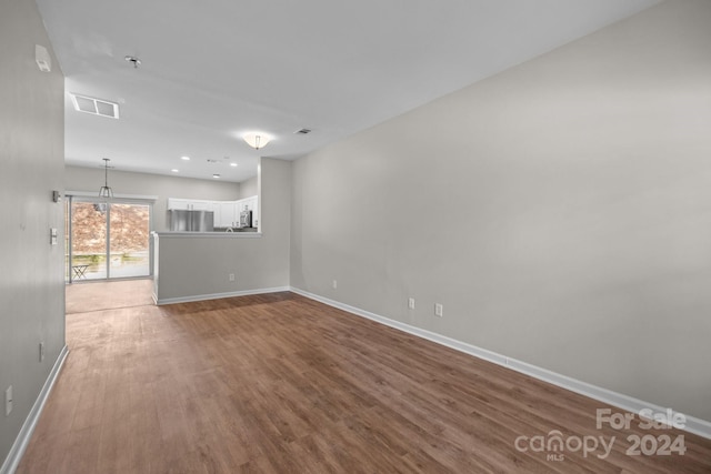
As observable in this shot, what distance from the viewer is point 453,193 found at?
326 centimetres

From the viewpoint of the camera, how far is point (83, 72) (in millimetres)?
2898

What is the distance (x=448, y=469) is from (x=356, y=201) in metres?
3.53

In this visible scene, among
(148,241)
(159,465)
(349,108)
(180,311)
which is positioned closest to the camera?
(159,465)

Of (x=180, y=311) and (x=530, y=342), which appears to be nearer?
(x=530, y=342)

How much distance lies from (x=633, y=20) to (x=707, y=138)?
97cm

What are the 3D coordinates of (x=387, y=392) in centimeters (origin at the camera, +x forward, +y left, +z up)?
(233, -25, -121)

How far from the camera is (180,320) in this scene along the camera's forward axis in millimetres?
4160

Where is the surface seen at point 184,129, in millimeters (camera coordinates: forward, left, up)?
(4418, 2523, 1594)

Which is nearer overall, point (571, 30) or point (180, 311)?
point (571, 30)

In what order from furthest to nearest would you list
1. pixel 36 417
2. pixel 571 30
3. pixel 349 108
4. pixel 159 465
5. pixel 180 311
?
pixel 180 311
pixel 349 108
pixel 571 30
pixel 36 417
pixel 159 465

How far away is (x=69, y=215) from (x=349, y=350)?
7562 millimetres

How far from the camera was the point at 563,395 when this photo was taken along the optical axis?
229 centimetres

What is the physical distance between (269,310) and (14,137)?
3580 millimetres

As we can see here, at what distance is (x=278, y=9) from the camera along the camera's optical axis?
2.09 meters

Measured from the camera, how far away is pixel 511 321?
2.76 m

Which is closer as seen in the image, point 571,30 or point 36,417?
point 36,417

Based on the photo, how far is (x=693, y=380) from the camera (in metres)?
1.88

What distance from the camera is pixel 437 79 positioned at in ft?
9.80

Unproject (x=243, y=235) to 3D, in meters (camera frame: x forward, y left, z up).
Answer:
(5.86, 2.19, 0.02)

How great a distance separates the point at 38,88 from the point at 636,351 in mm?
4497

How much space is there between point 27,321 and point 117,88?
2.59 meters

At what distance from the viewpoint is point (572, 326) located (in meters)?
2.38
